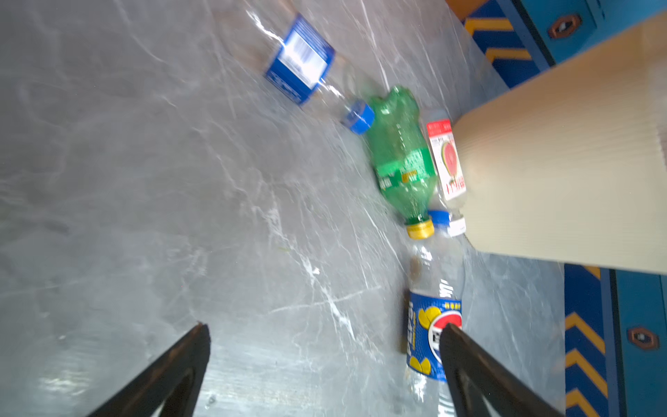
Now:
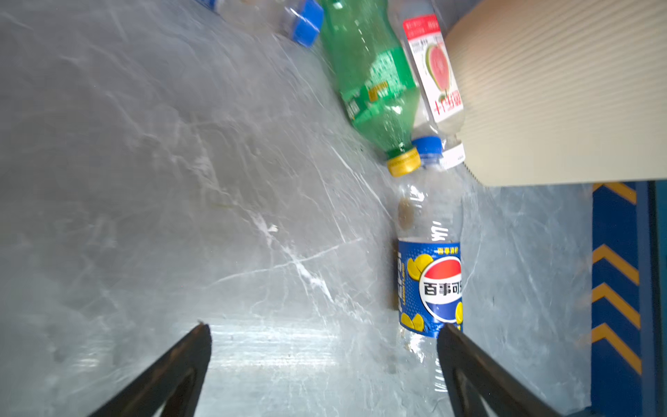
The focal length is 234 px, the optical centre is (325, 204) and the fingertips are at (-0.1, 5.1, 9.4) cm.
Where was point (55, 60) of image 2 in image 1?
[188, 130]
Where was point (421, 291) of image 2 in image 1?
[430, 338]
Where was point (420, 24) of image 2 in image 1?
[439, 126]
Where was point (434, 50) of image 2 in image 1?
[447, 145]
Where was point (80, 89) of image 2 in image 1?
[200, 151]
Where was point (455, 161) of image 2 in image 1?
[458, 230]
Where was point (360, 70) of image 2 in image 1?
[395, 157]
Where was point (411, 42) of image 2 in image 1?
[431, 138]
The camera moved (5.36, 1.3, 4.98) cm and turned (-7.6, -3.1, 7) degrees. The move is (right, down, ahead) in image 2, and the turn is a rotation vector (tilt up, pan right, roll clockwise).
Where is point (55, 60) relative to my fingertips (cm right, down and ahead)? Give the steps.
In image 1: (188, 130)
Lens distortion: small
Without the rotation = (188, 130) rotated by (7.6, 3.1, -7) degrees = (189, 114)
Disparity in x = 189 - 55 = 134 px
Pixels from centre = 189 - 325 = -136 px
Depth = (focal length * move right - pixels from centre * move ahead) / disparity = (234 * 5.36 - (-136) * 4.98) / 134 = (1254.24 - (-677.28)) / 134 = 1931.52 / 134 = 14.4 cm
Right of the camera ~ -16.7 cm
Down from the camera ~ -8.3 cm
From the fingertips = (right, down, depth) - fingertips = (-16.7, -8.3, 14.4) - (-0.1, 5.1, 9.4) = (-16.6, -13.4, 5.0) cm
If I closed now, would that point be between the fingertips? no
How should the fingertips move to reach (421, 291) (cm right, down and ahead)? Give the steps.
In image 1: (430, 338)
Lens distortion: small
Without the rotation = (430, 338) rotated by (7.6, 3.1, -7) degrees = (452, 289)
Disparity in x = 452 - 421 = 31 px
Pixels from centre = 452 - 325 = 127 px
Depth = (focal length * move right - pixels from centre * move ahead) / disparity = (234 * 5.36 - 127 * 4.98) / 31 = (1254.24 - 632.46) / 31 = 621.78 / 31 = 20.1 cm
Right of the camera ~ 8.3 cm
Down from the camera ~ 7.0 cm
From the fingertips = (right, down, depth) - fingertips = (8.3, 7.0, 20.1) - (-0.1, 5.1, 9.4) = (8.4, 1.9, 10.7) cm
If I closed now, would that point be between the fingertips? no
